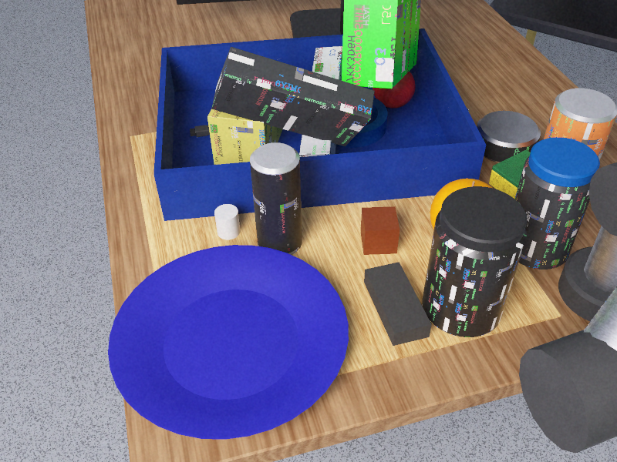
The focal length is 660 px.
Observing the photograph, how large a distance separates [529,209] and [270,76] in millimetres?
324

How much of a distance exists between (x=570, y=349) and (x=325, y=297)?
319 mm

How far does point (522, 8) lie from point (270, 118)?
104.4cm

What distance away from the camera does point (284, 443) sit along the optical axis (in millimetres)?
611

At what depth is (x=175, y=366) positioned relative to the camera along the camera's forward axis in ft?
2.178

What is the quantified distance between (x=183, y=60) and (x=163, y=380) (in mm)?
534

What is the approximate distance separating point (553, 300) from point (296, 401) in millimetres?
313

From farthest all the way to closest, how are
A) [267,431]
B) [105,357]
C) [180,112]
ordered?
[105,357], [180,112], [267,431]

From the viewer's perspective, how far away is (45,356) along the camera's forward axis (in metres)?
1.443

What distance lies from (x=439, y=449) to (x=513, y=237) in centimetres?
80.2

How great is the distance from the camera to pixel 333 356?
0.652 metres

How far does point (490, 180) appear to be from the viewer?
2.834 ft

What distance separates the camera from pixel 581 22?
5.068 ft

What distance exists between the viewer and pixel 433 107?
0.980m

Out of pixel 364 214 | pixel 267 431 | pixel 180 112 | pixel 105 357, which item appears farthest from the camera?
pixel 105 357

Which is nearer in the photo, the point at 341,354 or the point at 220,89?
the point at 341,354

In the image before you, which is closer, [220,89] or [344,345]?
[344,345]

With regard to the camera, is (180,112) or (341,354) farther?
(180,112)

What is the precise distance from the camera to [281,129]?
94.3 cm

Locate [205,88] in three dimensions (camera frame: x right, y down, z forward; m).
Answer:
(-0.161, -0.222, 1.033)

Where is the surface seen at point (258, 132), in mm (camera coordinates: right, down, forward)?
(-64, -126, 846)

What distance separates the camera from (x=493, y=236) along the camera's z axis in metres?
0.595

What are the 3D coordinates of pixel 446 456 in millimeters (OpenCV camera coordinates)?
(264, 433, 1266)
